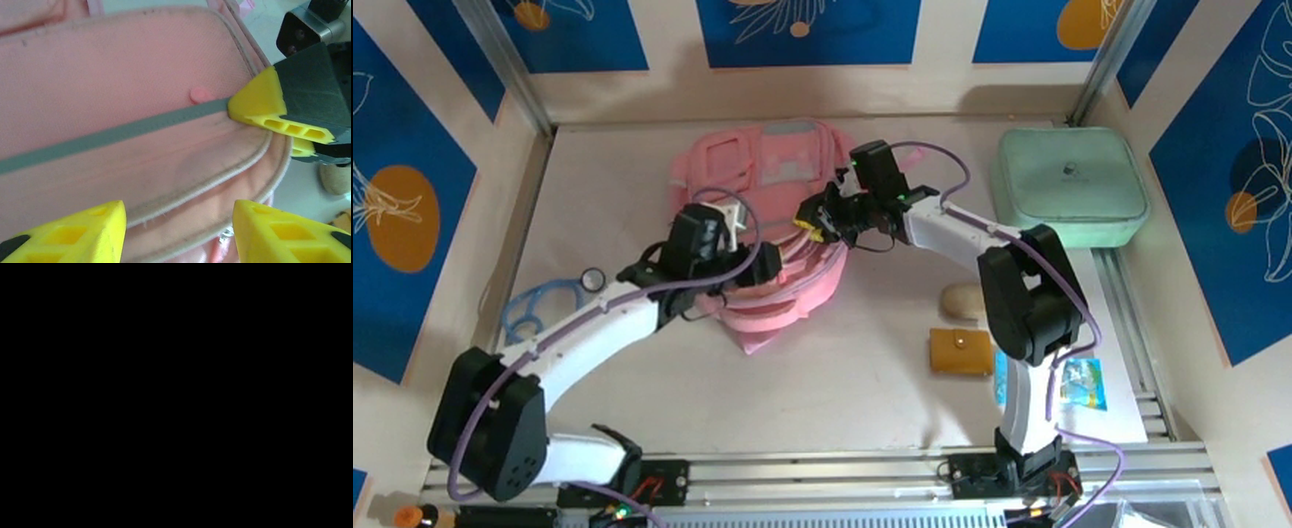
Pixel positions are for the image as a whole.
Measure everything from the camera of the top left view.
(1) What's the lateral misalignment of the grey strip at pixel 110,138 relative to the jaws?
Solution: 1.7 inches left
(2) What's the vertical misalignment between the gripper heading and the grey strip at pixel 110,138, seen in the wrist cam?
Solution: 0.3 inches up
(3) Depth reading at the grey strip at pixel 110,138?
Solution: ~5.4 inches
